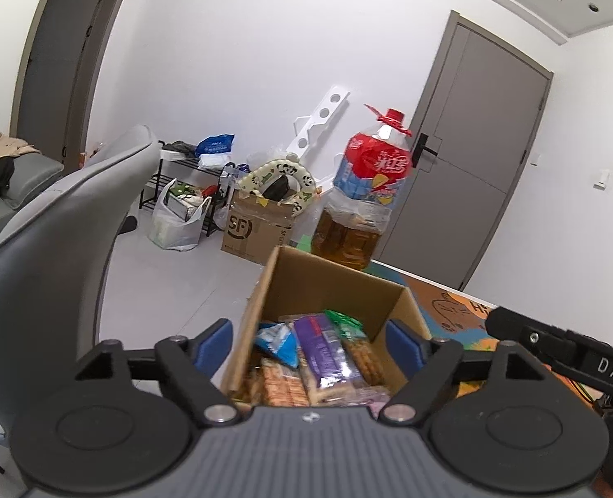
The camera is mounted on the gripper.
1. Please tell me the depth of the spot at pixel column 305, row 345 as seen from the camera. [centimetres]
Approx. 28 cm
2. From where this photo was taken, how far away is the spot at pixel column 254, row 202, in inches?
Approx. 67 in
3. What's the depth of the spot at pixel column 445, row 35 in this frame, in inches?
Approx. 57 in
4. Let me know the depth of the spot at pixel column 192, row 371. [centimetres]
Approx. 8 cm
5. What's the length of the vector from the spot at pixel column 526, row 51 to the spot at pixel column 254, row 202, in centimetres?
Approx. 215 cm
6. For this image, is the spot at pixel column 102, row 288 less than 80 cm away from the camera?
Yes
